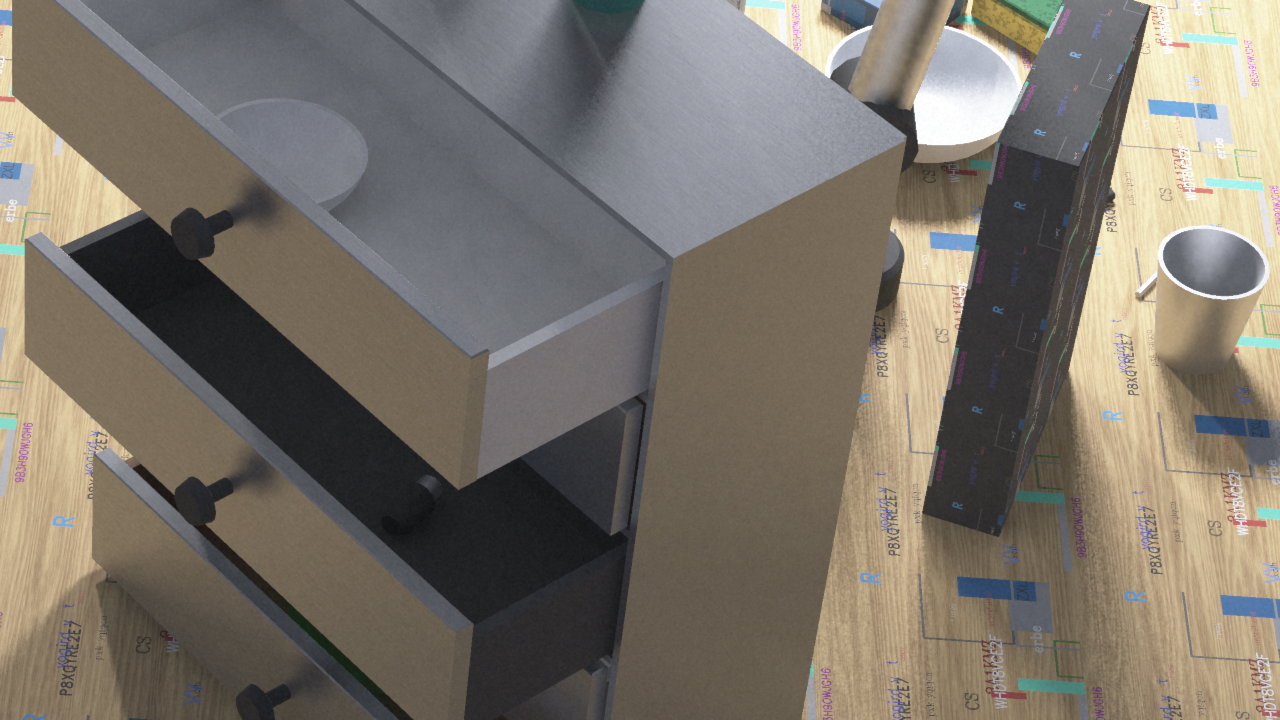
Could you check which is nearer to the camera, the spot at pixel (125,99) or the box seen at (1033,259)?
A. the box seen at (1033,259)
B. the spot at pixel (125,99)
B.
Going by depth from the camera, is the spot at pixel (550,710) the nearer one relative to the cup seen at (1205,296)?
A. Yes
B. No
A.
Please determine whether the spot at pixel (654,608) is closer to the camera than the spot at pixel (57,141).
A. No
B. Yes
B.
